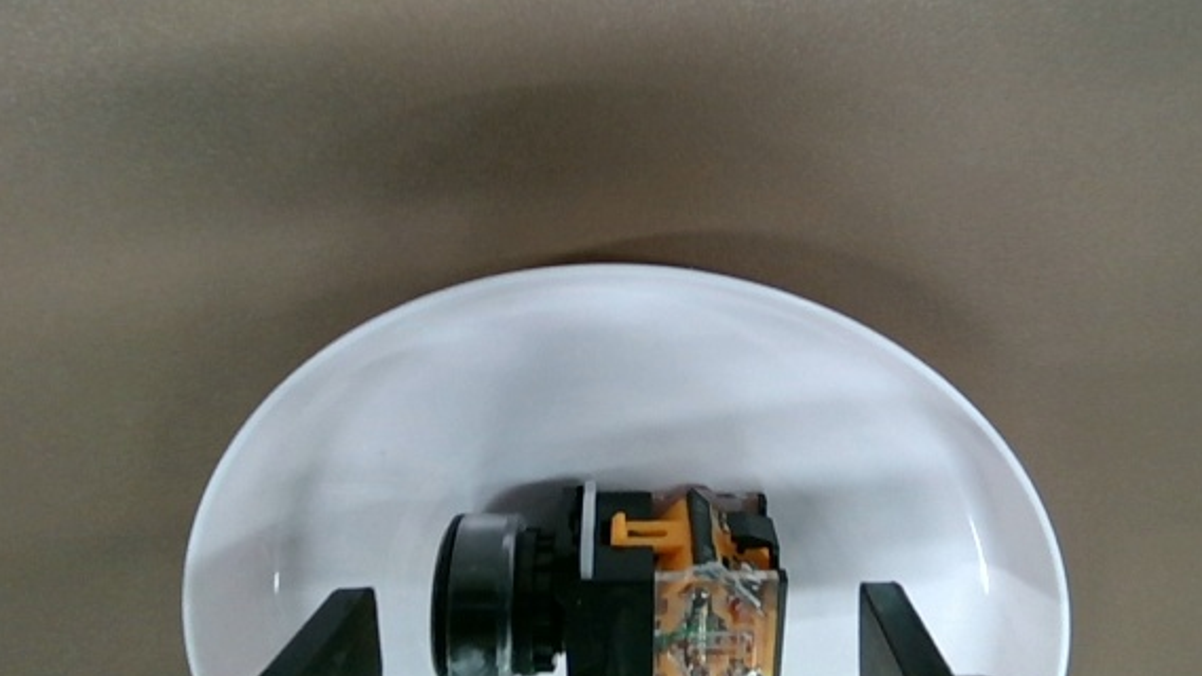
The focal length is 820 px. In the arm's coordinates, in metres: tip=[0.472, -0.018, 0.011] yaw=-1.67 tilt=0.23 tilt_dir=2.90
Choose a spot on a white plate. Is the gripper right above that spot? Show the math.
White plate: pixel (501, 389)
Where the gripper would land: (618, 600)
Gap right in the picture ≈ -0.023 m
Gap up in the picture ≈ 0.041 m
Picture right, in the arm's axes = (cos(yaw), sin(yaw)) = (cos(-1.67), sin(-1.67)) = (-0.099, -0.995)
Picture up, in the arm's axes = (-sin(yaw), cos(yaw)) = (0.995, -0.099)
Move = gap right × picture right + gap up × picture up = -0.023 × (-0.099, -0.995) + 0.041 × (0.995, -0.099) = (0.043, 0.019) m
Goal = tip + move = (0.472, -0.018) + (0.043, 0.019) = (0.515, 0.001) m
Length of the move = √(0.043² + 0.019²) = 0.047 m
Lined up (within 0.02 m)? 0.047 ≥ 0.02, so no
